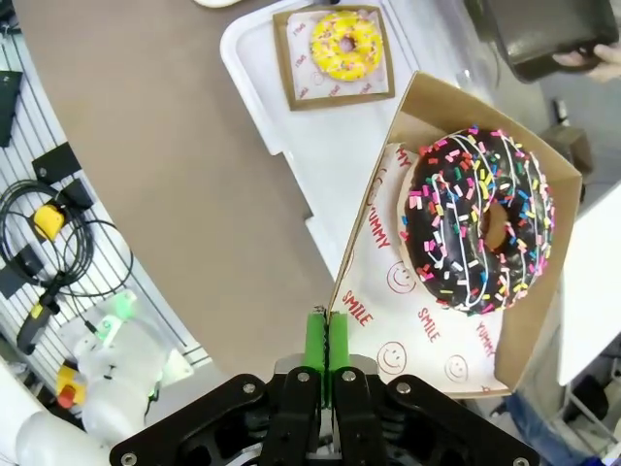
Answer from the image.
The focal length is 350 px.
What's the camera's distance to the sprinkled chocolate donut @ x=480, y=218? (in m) 0.16 m
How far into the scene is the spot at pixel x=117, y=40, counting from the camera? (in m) 0.36 m
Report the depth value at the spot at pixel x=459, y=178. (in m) 0.16 m
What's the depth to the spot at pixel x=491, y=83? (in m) 0.47 m
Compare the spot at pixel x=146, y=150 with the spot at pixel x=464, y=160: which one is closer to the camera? the spot at pixel x=464, y=160
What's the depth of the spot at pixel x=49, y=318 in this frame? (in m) 0.58 m
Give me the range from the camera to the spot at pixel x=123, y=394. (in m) 0.48 m
